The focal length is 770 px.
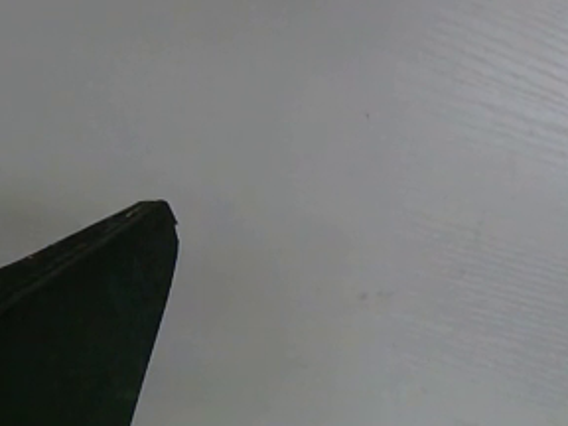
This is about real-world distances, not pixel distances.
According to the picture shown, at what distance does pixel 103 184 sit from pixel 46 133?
28 millimetres

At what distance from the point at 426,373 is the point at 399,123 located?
10.1 cm

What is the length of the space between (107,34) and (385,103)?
0.109 meters

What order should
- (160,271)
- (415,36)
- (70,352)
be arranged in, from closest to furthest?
(70,352)
(160,271)
(415,36)

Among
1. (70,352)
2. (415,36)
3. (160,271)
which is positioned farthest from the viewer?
(415,36)

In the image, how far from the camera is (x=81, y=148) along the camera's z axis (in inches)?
12.11

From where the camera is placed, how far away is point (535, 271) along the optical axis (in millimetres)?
307

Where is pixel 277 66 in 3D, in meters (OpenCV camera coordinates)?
(-0.002, -0.057, 0.303)

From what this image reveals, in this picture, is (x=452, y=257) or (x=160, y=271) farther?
(x=452, y=257)

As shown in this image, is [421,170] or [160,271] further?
[421,170]

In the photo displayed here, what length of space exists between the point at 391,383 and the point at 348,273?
0.156ft

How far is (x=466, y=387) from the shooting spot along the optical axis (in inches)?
12.29

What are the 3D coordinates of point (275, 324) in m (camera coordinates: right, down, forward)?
(-0.002, 0.043, 0.312)

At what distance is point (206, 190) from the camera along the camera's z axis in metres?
0.308

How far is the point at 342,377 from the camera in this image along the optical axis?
0.313 metres

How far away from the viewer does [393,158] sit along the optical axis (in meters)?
0.305

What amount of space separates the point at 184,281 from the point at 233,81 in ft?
0.258

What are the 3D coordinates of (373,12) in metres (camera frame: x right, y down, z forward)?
(0.035, -0.079, 0.300)

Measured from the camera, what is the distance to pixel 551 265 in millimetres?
307

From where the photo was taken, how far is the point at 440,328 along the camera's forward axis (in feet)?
1.018

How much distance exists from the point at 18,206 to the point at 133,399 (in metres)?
0.186

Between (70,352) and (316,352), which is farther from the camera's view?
(316,352)

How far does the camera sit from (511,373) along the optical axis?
12.26 inches
